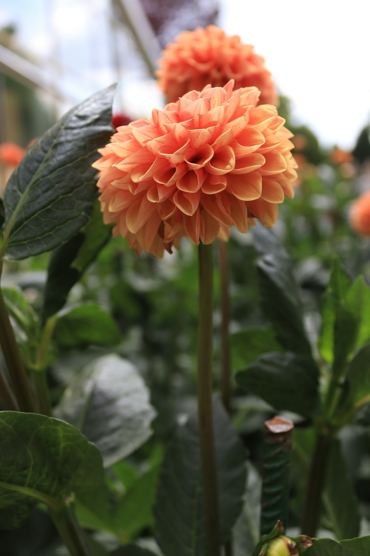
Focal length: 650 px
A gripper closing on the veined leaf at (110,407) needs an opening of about 63 millimeters.
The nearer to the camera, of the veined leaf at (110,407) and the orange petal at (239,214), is the orange petal.
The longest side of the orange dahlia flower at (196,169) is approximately 89 millimeters.
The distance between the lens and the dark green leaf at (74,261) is 372 millimeters.
